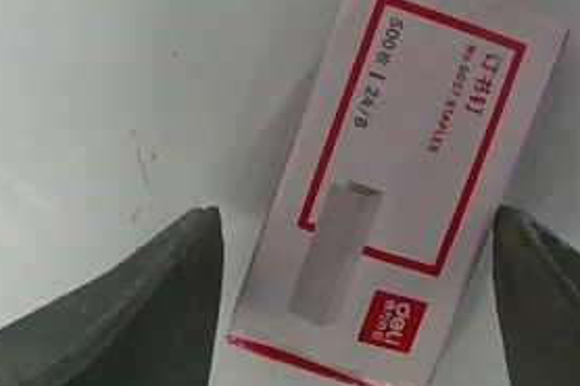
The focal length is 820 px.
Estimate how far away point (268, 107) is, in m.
0.158
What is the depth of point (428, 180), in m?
0.140
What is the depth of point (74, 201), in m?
0.163
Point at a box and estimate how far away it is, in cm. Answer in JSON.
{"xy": [432, 76], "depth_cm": 13.7}
